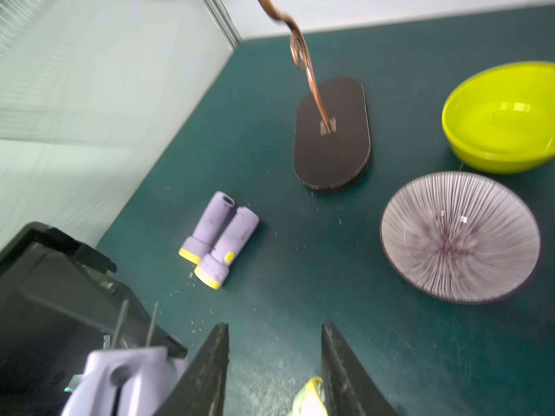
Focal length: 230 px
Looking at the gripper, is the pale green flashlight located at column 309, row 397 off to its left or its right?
Right.
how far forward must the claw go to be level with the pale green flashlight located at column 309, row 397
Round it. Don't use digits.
Two inches.
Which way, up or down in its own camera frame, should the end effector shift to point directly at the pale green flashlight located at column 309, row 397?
Down.
